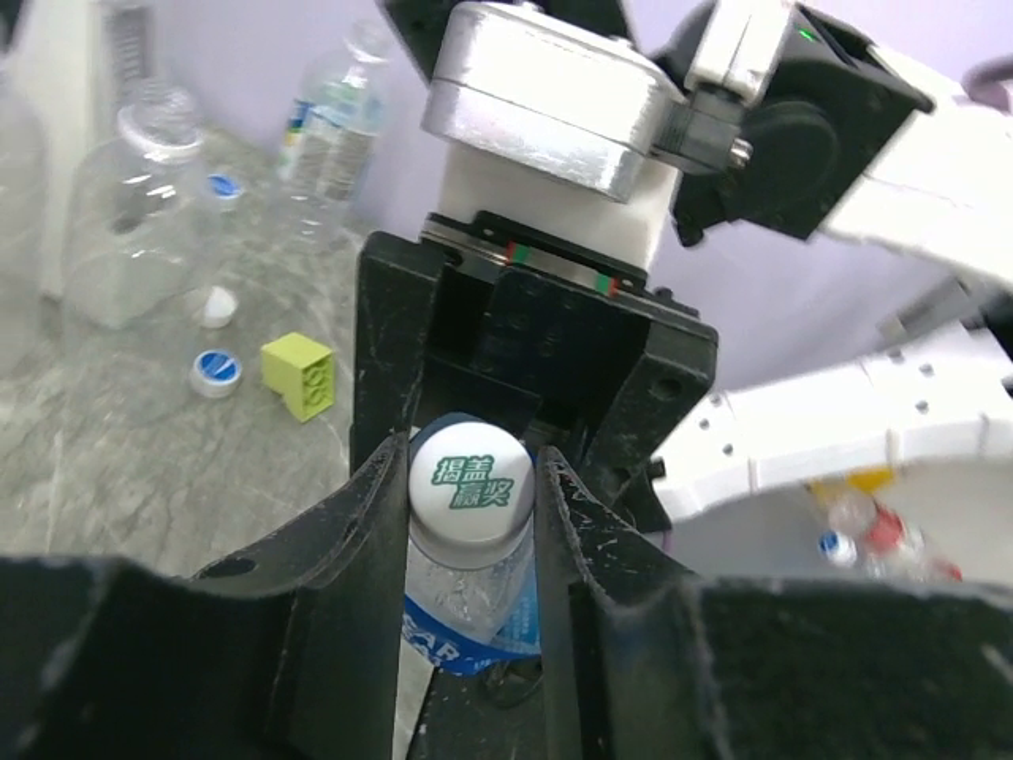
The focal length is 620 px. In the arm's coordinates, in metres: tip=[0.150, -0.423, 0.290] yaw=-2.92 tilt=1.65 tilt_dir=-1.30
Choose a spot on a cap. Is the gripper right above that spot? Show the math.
Cap: pixel (216, 372)
Spot straight below the gripper: (222, 733)
Offset right in the image ≈ -0.076 m
Offset up in the image ≈ 0.204 m
Image right, in the arm's axes = (cos(yaw), sin(yaw)) = (cos(-2.92), sin(-2.92)) = (-0.976, -0.220)
Image up, in the arm's axes = (-sin(yaw), cos(yaw)) = (0.220, -0.976)
Move = offset right · image right + offset up · image up = -0.076 · (-0.976, -0.220) + 0.204 · (0.220, -0.976) = (0.119, -0.182) m
New position = tip + move = (0.150, -0.423) + (0.119, -0.182) = (0.269, -0.605) m
Distance to move = √(0.119² + (-0.182)²) = 0.217 m
Lined up (within 0.02 m)? 0.217 ≥ 0.02, so no
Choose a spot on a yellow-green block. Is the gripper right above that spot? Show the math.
Yellow-green block: pixel (296, 364)
Spot straight below the gripper: (222, 733)
Offset right in the image ≈ -0.031 m (measured parallel to the ground, though from here the point appears right of the landing spot)
Offset up in the image ≈ 0.211 m
Image right, in the arm's axes = (cos(yaw), sin(yaw)) = (cos(-2.92), sin(-2.92)) = (-0.976, -0.220)
Image up, in the arm's axes = (-sin(yaw), cos(yaw)) = (0.220, -0.976)
Move = offset right · image right + offset up · image up = -0.031 · (-0.976, -0.220) + 0.211 · (0.220, -0.976) = (0.077, -0.199) m
New position = tip + move = (0.150, -0.423) + (0.077, -0.199) = (0.227, -0.622) m
Distance to move = √(0.077² + (-0.199)²) = 0.213 m
Lined up (within 0.02 m)? 0.213 ≥ 0.02, so no
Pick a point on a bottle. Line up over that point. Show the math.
Bottle: pixel (336, 119)
Spot straight below the gripper: (222, 733)
Offset right in the image ≈ -0.071 m (measured parallel to the ground, though from here the point appears right of the landing spot)
Offset up in the image ≈ 0.356 m
Image right, in the arm's axes = (cos(yaw), sin(yaw)) = (cos(-2.92), sin(-2.92)) = (-0.976, -0.220)
Image up, in the arm's axes = (-sin(yaw), cos(yaw)) = (0.220, -0.976)
Move = offset right · image right + offset up · image up = -0.071 · (-0.976, -0.220) + 0.356 · (0.220, -0.976) = (0.148, -0.332) m
New position = tip + move = (0.150, -0.423) + (0.148, -0.332) = (0.298, -0.755) m
Distance to move = √(0.148² + (-0.332)²) = 0.363 m
Lined up before moving (within 0.02 m)? 0.363 ≥ 0.02, so no
